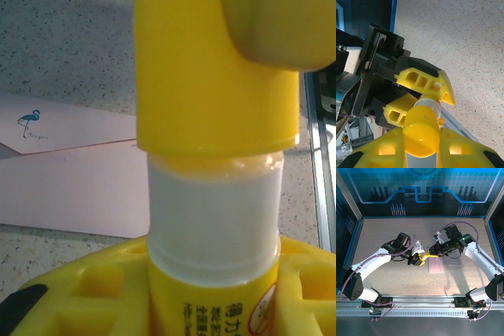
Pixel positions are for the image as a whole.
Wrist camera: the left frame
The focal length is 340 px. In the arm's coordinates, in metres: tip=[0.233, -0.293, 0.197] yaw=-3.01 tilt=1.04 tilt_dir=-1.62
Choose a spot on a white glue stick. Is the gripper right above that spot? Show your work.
White glue stick: at (214, 220)
Going straight down, the gripper lands at: (211, 252)
Offset right in the picture ≈ -0.011 m
Offset up in the picture ≈ -0.003 m
Picture right, in the arm's axes = (cos(yaw), sin(yaw)) = (cos(-3.01), sin(-3.01)) = (-0.991, -0.131)
Picture up, in the arm's axes = (-sin(yaw), cos(yaw)) = (0.131, -0.991)
Move = offset right × picture right + offset up × picture up = -0.011 × (-0.991, -0.131) + (-0.003) × (0.131, -0.991) = (0.011, 0.004) m
Goal = tip + move = (0.233, -0.293) + (0.011, 0.004) = (0.244, -0.289) m
Length of the move = √(0.011² + 0.004²) = 0.012 m
Lined up (within 0.02 m)? 0.012 < 0.02, so yes
